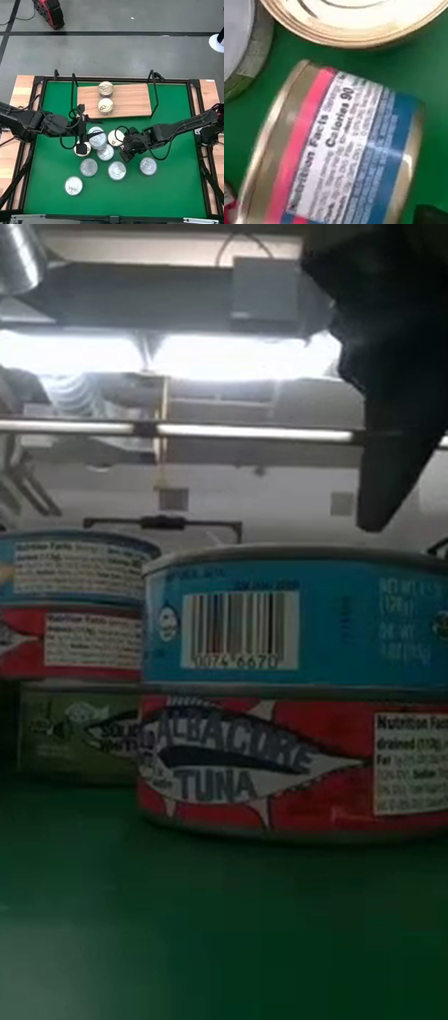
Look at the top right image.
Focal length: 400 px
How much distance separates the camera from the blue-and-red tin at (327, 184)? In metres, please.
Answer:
Close to 0.099 metres.
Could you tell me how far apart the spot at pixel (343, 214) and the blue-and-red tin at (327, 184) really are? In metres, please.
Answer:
Roughly 0.008 metres in a straight line.
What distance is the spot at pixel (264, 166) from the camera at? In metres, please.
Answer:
The camera is 0.100 metres from the spot at pixel (264, 166).
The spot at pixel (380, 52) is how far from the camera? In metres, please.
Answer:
0.186 metres.
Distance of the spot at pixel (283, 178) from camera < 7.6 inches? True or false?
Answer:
True
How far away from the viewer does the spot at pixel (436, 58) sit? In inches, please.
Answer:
Estimated at 7.2 inches.
